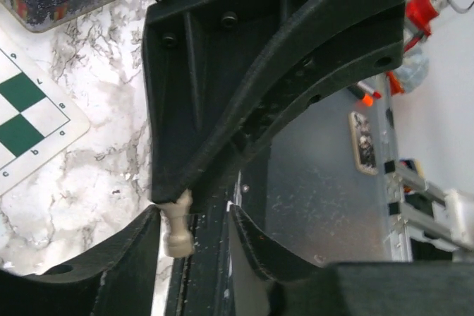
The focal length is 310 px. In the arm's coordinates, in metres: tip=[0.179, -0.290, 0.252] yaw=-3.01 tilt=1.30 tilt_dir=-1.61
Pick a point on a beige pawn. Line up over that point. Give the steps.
Beige pawn: pixel (178, 238)
Spot straight below the gripper: (194, 211)
Offset right in the image ≈ -0.008 m
Offset up in the image ≈ -0.014 m
Image right, in the arm's axes = (cos(yaw), sin(yaw)) = (cos(-3.01), sin(-3.01)) = (-0.991, -0.131)
Image up, in the arm's axes = (-sin(yaw), cos(yaw)) = (0.131, -0.991)
Move = offset right · image right + offset up · image up = -0.008 · (-0.991, -0.131) + (-0.014) · (0.131, -0.991) = (0.006, 0.015) m
Goal = tip + move = (0.179, -0.290) + (0.006, 0.015) = (0.185, -0.275) m
Length of the move = √(0.006² + 0.015²) = 0.016 m
Lined up before moving (within 0.02 m)? 0.016 < 0.02, so yes
